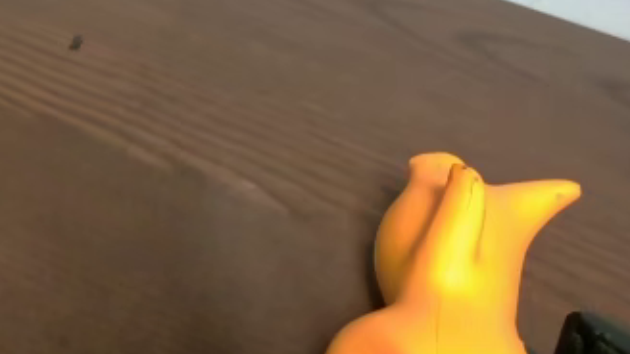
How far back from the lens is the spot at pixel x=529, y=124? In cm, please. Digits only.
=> 43.5
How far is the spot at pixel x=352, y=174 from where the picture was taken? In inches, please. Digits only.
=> 13.7
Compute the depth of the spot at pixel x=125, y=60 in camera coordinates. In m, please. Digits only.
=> 0.364
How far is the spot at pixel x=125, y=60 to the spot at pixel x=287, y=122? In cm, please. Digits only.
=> 10.5
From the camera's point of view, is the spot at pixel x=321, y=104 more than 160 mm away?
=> yes
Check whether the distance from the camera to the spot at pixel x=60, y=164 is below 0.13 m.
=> no
